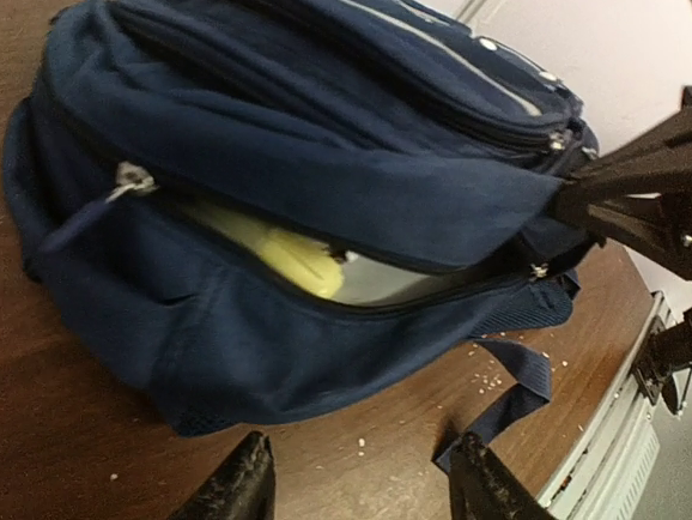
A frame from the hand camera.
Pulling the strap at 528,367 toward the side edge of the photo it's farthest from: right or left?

left

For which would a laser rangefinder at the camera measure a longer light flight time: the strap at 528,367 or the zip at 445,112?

the strap

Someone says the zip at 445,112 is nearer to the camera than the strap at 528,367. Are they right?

yes

